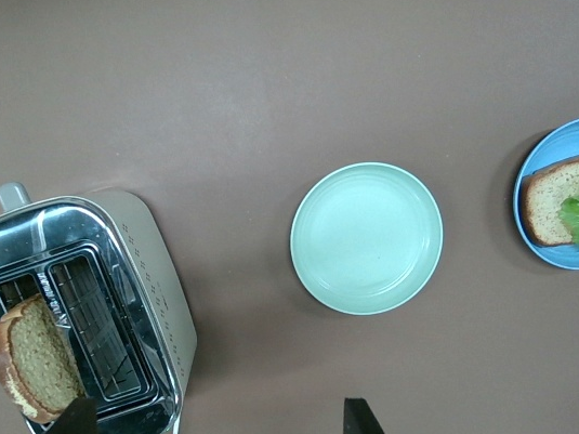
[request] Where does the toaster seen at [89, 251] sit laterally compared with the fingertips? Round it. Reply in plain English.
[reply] That's 13 centimeters to the left.
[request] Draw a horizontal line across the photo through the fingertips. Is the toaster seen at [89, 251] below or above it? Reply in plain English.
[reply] In the photo, the toaster seen at [89, 251] is above the fingertips.
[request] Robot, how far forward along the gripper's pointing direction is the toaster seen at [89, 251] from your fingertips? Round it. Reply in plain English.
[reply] About 21 centimeters along the axis.
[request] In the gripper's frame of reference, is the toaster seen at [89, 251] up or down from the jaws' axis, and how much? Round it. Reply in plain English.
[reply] You need 4 centimeters up.
